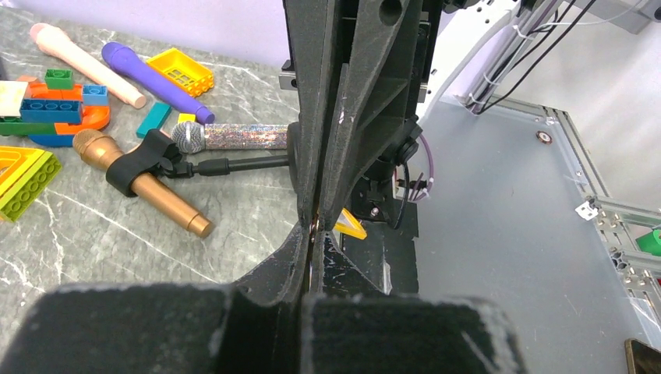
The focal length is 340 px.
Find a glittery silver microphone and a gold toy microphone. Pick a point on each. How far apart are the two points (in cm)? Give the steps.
Glittery silver microphone: pixel (196, 136), depth: about 50.9 cm
Gold toy microphone: pixel (95, 146), depth: about 45.8 cm
Gap across the image: about 12.1 cm
Depth gap = 50.9 - 45.8 = 5.1 cm
Straight-line distance = sqrt(gap across the image^2 + depth gap^2) = sqrt(12.1^2 + 5.1^2) = 13.1 cm
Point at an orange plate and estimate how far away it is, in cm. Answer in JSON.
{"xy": [95, 113], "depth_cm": 50.6}
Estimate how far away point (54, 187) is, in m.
0.46
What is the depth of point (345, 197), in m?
0.13
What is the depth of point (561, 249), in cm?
59.2
